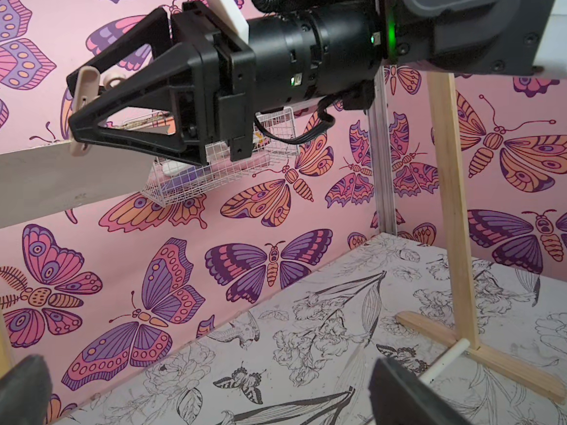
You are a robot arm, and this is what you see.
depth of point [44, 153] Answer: 18.8 centimeters
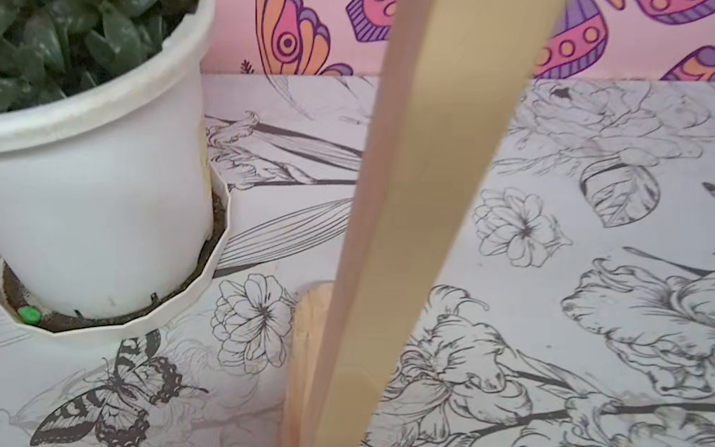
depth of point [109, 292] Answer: 22.8 centimeters
